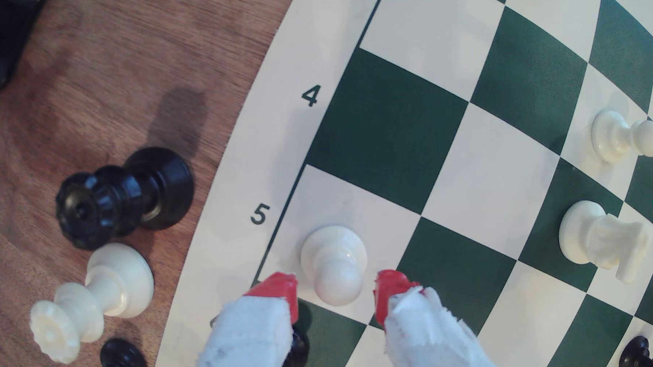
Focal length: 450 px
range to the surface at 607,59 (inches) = 5
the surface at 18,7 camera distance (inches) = 4
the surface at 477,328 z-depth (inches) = 5
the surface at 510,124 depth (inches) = 5
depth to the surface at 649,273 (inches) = 5
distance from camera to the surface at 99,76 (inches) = 5
